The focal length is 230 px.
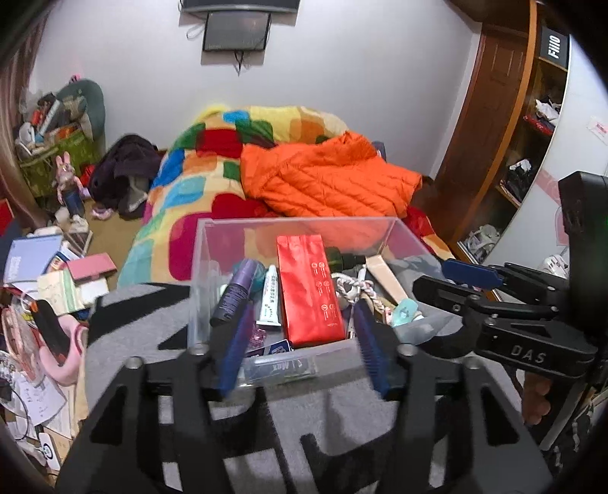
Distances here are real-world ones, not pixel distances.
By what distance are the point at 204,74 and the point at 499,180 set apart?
2.02 m

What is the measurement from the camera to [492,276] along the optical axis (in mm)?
144

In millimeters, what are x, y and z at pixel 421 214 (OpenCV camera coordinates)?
(401, -107, 723)

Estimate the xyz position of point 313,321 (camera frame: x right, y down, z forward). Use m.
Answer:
(0.009, 0.070, 0.208)

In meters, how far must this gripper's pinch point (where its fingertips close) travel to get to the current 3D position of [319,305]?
0.09

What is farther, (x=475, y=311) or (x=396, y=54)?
(x=396, y=54)

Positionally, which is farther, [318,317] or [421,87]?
[421,87]

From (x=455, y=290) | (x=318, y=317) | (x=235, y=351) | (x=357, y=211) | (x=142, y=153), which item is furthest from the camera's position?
(x=142, y=153)

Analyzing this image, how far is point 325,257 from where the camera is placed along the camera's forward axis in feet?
0.86

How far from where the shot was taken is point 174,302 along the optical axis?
22.9cm

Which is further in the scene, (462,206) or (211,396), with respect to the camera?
(462,206)

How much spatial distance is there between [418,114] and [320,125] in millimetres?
1518

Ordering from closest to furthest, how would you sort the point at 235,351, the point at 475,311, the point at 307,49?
1. the point at 235,351
2. the point at 475,311
3. the point at 307,49

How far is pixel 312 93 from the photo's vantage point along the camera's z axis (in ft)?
4.71

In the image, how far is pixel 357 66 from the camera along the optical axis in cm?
132.8

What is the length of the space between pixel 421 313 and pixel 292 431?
0.20 m

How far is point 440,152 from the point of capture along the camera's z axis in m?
2.04

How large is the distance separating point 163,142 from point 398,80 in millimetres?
1888

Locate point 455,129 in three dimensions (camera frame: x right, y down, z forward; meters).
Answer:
(1.523, -1.165, 1.776)

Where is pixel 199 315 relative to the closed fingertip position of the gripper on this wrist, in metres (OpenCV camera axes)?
(-0.076, 0.016, 0.021)

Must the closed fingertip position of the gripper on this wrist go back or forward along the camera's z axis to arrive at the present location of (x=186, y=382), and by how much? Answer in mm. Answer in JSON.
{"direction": "back", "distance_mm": 72}

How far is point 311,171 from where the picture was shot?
562 mm

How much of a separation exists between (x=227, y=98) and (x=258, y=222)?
151.8cm

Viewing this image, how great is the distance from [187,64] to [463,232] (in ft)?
7.12

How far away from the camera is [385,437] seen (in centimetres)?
14.6

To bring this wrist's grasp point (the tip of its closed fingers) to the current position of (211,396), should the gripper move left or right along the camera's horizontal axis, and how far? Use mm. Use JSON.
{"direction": "left", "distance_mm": 31}

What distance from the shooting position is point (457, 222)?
1.86 meters
